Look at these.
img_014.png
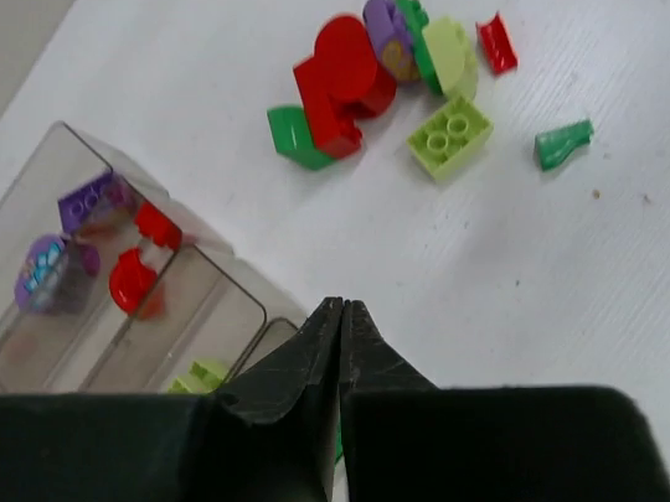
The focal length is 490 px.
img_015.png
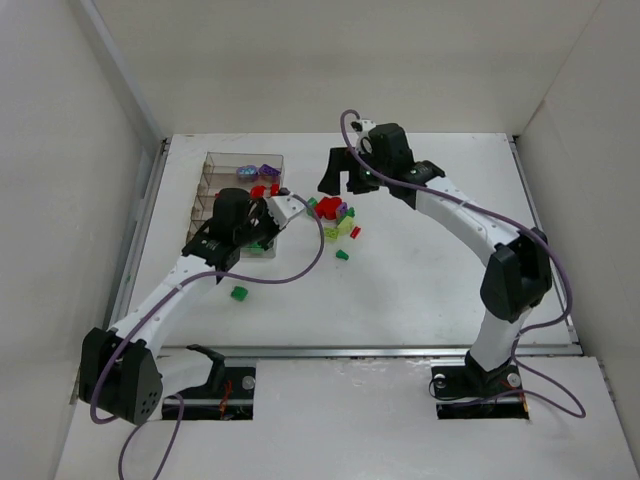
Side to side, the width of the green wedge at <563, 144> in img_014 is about 18 mm.
